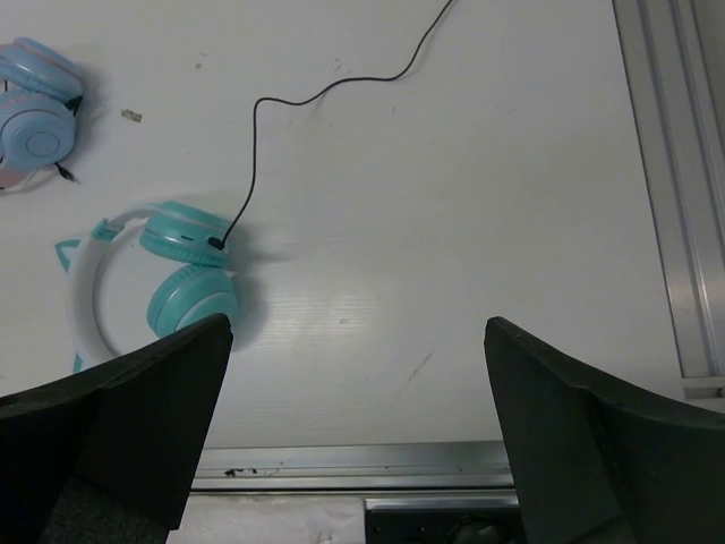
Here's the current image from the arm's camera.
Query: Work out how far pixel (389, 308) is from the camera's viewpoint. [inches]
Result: roughly 17.3 inches
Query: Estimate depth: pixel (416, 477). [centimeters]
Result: roughly 40.9 centimeters
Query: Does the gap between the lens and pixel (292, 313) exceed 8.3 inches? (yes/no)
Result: yes
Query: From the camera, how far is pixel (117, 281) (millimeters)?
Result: roughly 496 millimeters
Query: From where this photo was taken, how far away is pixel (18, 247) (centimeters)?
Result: roughly 52.7 centimeters
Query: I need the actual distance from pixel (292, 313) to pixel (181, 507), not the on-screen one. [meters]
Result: roughly 0.342 meters
